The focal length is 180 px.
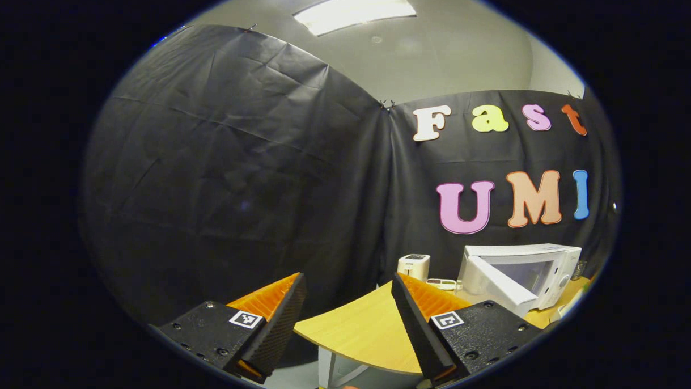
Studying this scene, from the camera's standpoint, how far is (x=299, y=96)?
0.620 m

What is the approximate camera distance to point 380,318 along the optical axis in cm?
41.1

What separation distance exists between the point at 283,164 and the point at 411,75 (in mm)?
1450

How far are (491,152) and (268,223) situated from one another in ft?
3.521

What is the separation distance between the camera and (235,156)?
43.3 cm

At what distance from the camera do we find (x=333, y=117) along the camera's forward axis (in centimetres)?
76.8

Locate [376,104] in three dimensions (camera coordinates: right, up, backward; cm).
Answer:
(21.8, 73.9, -114.4)

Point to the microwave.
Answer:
(531, 276)

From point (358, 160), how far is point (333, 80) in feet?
1.758

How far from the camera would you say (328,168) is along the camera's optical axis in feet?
2.344

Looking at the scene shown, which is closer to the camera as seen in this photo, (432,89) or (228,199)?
(228,199)

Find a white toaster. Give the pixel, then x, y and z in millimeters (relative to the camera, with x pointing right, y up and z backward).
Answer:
(413, 266), at (278, -338, -654)

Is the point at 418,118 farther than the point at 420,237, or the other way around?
the point at 418,118

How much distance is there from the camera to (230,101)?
40.9cm

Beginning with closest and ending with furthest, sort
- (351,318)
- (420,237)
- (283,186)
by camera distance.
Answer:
(351,318)
(283,186)
(420,237)

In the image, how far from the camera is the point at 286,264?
52.6 centimetres

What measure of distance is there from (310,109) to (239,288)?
0.772 meters

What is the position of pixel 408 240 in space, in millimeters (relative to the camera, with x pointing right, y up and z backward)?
(346, -286, -928)

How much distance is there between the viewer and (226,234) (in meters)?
0.399
